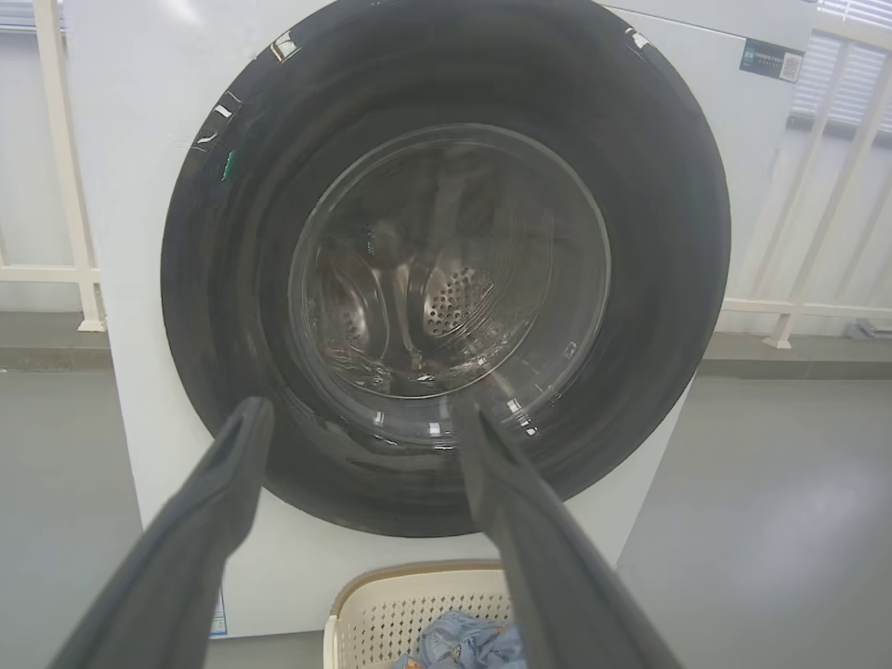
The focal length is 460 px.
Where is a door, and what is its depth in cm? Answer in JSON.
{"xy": [674, 231], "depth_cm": 38.2}
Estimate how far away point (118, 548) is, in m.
0.68
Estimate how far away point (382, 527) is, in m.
0.47
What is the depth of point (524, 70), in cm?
32.1
